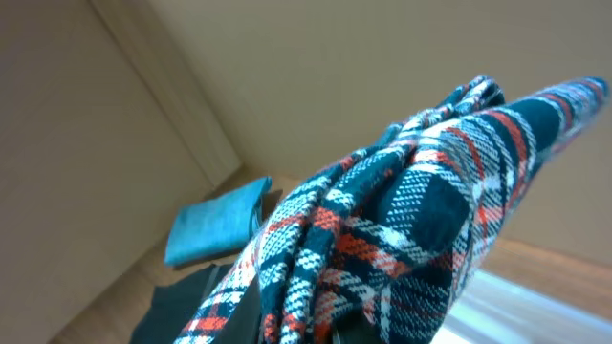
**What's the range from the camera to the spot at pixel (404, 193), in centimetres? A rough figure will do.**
7 centimetres.

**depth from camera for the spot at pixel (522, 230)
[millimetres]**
456 millimetres.

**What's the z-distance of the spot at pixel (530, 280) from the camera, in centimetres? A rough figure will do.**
43 centimetres.

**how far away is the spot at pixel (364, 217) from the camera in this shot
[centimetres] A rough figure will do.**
7 centimetres.

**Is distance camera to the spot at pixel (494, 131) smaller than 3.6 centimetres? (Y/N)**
N.

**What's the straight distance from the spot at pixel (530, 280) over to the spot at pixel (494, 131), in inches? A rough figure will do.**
18 inches.

